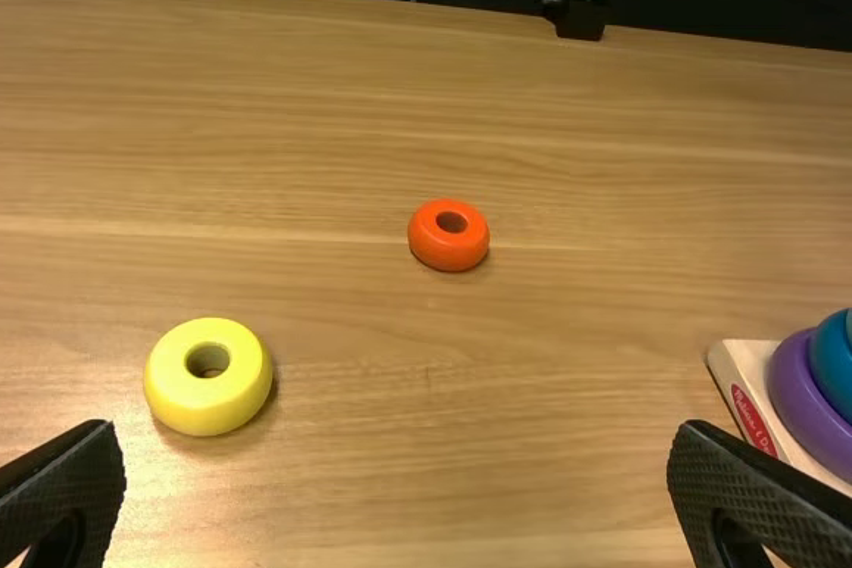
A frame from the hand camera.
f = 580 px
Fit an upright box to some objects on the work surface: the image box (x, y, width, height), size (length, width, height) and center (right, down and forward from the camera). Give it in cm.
1. yellow ring: [144, 318, 128, 118], [4.5, 4.3, 2.1], [-8.4, 3.9, 22.2] cm
2. orange ring: [408, 199, 82, 73], [4.0, 3.7, 2.0], [1.2, -2.2, 30.6] cm

